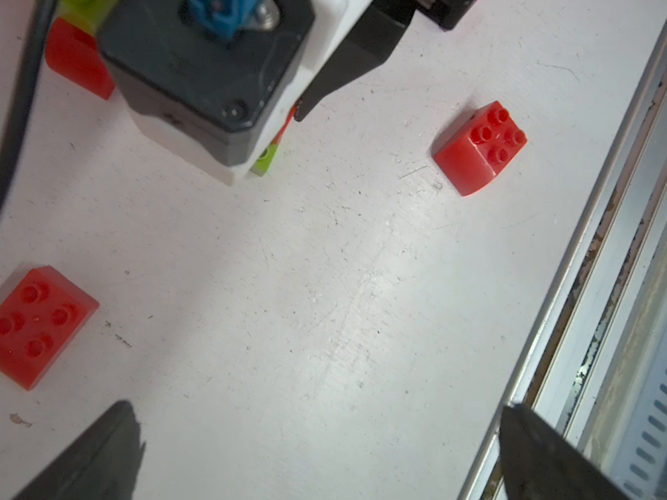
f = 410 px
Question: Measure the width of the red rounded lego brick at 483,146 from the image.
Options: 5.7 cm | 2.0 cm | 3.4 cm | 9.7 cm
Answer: 3.4 cm

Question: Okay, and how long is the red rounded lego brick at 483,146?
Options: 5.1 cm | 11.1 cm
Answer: 5.1 cm

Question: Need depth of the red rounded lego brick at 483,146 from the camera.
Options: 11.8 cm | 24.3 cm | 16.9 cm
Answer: 24.3 cm

